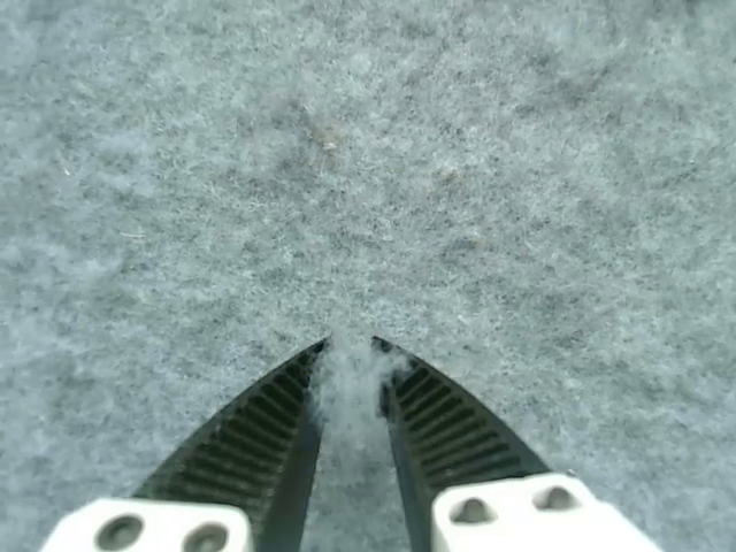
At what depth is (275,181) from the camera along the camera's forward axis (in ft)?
0.472

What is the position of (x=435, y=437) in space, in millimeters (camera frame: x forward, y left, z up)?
(99, -13, -31)

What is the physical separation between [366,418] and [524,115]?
0.093 m

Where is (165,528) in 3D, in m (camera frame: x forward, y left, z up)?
(0.070, 0.027, -0.034)

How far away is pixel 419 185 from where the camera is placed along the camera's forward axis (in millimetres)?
143

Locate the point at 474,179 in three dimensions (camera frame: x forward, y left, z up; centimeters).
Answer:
(14.3, -2.9, 2.6)

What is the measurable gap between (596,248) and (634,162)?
2.6 cm

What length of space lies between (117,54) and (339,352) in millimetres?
106

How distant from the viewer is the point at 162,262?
142 mm

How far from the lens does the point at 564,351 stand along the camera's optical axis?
5.41 inches

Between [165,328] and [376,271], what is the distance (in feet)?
0.194

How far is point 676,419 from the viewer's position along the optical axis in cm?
13.5

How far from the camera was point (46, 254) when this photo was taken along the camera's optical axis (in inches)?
5.63

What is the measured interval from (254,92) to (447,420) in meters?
0.103

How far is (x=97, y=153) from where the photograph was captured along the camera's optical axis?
0.479 ft

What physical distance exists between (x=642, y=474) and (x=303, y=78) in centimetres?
13.9

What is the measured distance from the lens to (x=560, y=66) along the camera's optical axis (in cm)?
14.6

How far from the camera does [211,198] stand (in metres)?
0.144
